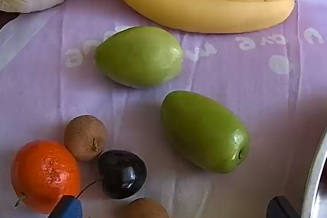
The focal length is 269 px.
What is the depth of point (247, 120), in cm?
17.3
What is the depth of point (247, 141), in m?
0.146
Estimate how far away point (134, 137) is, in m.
0.163
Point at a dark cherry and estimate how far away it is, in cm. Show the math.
Position in the image: (122, 174)
Opposite edges: (116, 150), (130, 196)
Size in the image = √((130 - 116)² + (196 - 150)²) = 48 px
Real size ≈ 2.7 cm
Distance from the camera = focal length · real size / size in the image = 269 · 2.7 / 48 = 15.1 cm
